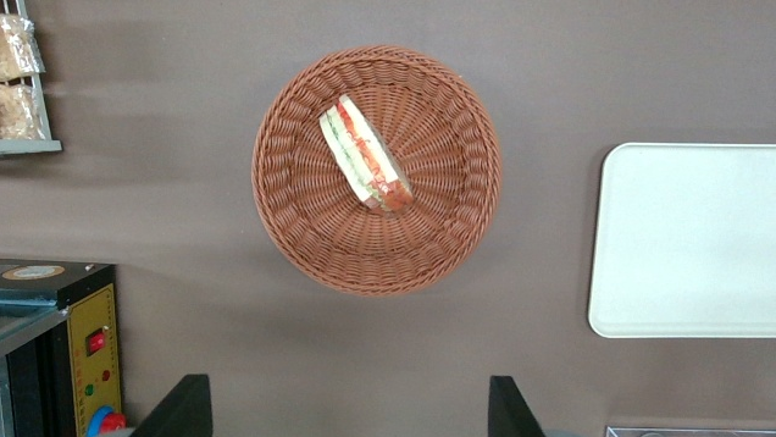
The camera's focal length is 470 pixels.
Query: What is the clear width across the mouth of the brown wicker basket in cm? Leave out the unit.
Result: 27.5
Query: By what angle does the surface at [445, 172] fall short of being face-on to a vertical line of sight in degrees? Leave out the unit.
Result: 1
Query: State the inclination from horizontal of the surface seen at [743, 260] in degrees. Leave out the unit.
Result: 0
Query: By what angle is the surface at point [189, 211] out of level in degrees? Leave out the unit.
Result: 0
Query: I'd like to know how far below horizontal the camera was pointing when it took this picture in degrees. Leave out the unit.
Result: 80
